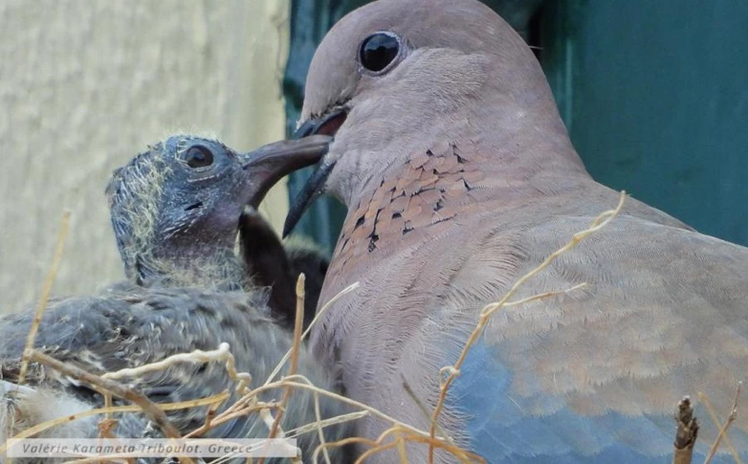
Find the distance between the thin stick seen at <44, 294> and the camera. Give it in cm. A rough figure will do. 51
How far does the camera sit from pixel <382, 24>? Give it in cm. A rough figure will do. 70
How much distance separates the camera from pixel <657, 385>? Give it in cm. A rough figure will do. 53
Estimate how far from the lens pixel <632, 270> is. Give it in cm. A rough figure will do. 57
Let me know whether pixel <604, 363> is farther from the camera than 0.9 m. no
